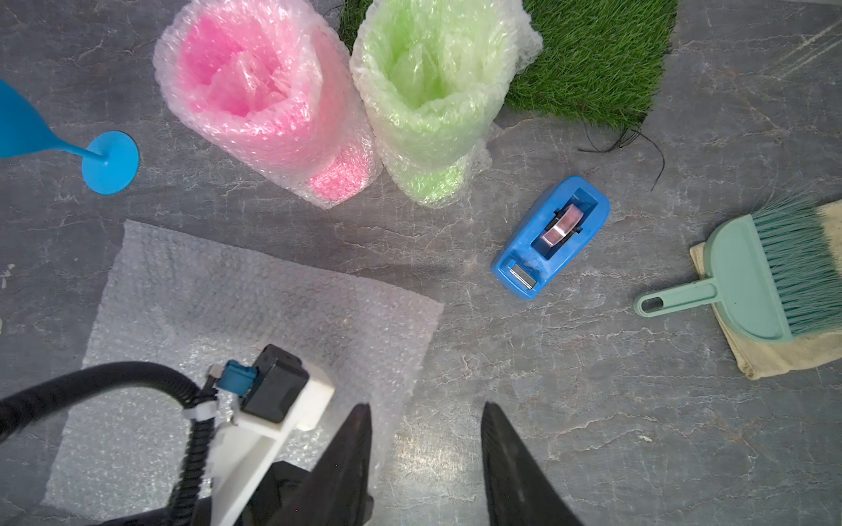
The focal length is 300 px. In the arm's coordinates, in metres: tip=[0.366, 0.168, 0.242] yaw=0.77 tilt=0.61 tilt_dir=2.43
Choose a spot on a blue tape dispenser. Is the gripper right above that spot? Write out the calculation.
Blue tape dispenser: pixel (552, 236)
Where the gripper would land: (437, 337)
Error right in the picture ≈ 0.107 m
Error up in the picture ≈ 0.094 m
Picture right, in the arm's axes = (cos(yaw), sin(yaw)) = (cos(0.77), sin(0.77)) = (0.718, 0.696)
Picture up, in the arm's axes = (-sin(yaw), cos(yaw)) = (-0.696, 0.718)
Move = error right × picture right + error up × picture up = 0.107 × (0.718, 0.696) + 0.094 × (-0.696, 0.718) = (0.011, 0.142) m
Goal = tip + move = (0.366, 0.168) + (0.011, 0.142) = (0.377, 0.310) m
Length of the move = √(0.011² + 0.142²) = 0.142 m
Lined up (within 0.02 m)? 0.142 ≥ 0.02, so no
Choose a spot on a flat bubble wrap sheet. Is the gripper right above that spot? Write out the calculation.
Flat bubble wrap sheet: pixel (255, 309)
Where the gripper would land: (437, 337)
Error right in the picture ≈ -0.206 m
Error up in the picture ≈ 0.026 m
Picture right, in the arm's axes = (cos(yaw), sin(yaw)) = (cos(0.77), sin(0.77)) = (0.718, 0.696)
Picture up, in the arm's axes = (-sin(yaw), cos(yaw)) = (-0.696, 0.718)
Move = error right × picture right + error up × picture up = -0.206 × (0.718, 0.696) + 0.026 × (-0.696, 0.718) = (-0.166, -0.125) m
Goal = tip + move = (0.366, 0.168) + (-0.166, -0.125) = (0.200, 0.043) m
Length of the move = √((-0.166)² + (-0.125)²) = 0.208 m
Lined up (within 0.02 m)? 0.208 ≥ 0.02, so no
